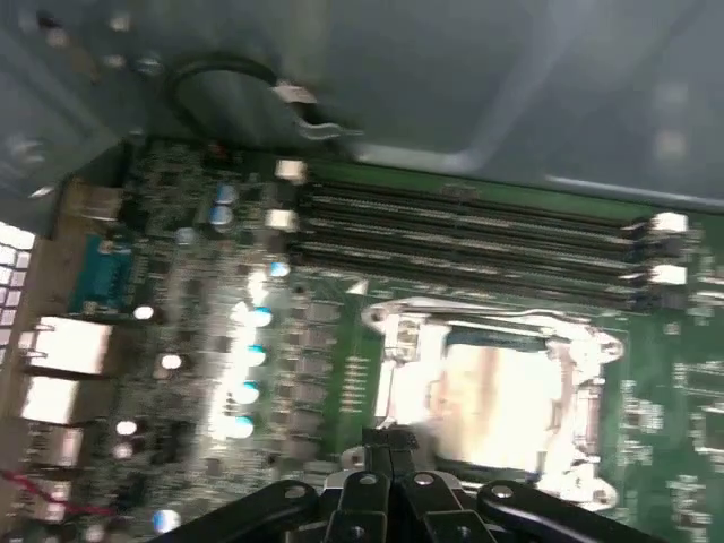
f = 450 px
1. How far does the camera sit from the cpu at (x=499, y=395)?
17.0 centimetres
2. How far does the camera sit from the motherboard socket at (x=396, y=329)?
17.9 centimetres
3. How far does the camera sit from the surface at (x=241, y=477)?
17.2 centimetres
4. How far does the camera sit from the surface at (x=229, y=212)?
18.4 centimetres
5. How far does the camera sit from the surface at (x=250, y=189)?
19.3 centimetres
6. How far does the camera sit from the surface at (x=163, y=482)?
17.2 centimetres
